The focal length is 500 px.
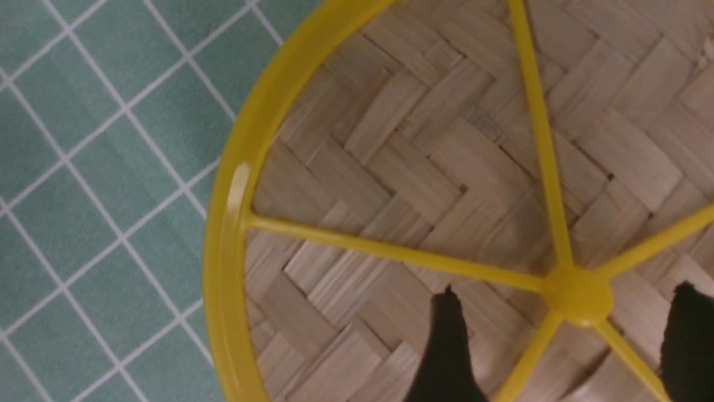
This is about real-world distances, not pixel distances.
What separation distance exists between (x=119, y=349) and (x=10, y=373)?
0.198 ft

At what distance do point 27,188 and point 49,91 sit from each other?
2.00 inches

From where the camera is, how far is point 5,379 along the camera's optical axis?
0.846 ft

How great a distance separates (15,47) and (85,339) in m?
0.155

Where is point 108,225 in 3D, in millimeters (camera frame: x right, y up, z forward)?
(-130, -8, 255)

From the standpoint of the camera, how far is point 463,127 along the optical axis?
0.202 meters

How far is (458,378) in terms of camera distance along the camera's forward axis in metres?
0.085

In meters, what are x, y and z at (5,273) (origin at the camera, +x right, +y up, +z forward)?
(-0.185, -0.033, 0.259)

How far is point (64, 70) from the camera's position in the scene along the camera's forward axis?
0.852ft

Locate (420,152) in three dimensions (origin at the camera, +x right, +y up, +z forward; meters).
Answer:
(0.021, 0.023, 0.204)

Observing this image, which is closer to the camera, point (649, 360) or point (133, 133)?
point (649, 360)

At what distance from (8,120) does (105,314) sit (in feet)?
0.369

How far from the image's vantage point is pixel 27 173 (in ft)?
0.850

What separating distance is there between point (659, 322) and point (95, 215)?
255mm

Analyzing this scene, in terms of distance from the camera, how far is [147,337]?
253mm

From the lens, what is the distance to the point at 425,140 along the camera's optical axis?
20.4 cm

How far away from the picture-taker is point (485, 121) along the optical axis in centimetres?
20.1

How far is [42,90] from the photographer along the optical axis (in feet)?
0.854
